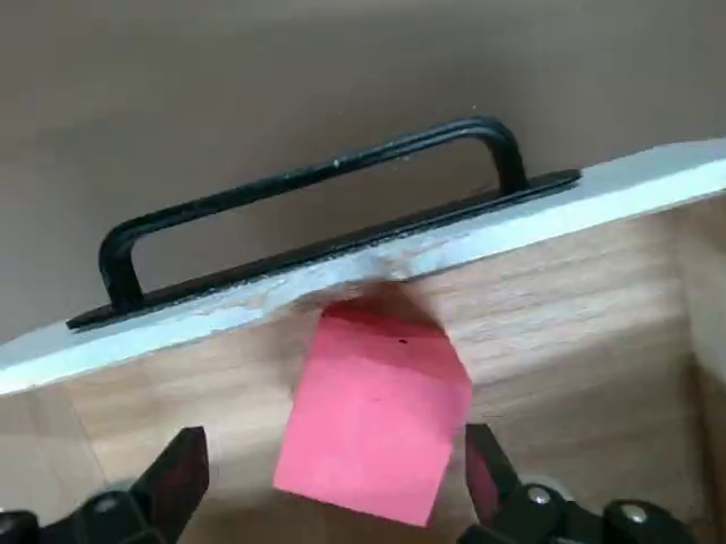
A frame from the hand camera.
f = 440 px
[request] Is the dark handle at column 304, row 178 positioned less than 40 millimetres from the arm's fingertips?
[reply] nope
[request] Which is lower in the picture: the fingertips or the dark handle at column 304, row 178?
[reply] the fingertips
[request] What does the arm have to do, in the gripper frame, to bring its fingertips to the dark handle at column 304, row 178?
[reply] left by 14 millimetres, up by 89 millimetres, forward by 19 millimetres
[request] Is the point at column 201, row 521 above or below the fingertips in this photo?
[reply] below
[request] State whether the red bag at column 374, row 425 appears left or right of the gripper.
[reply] right
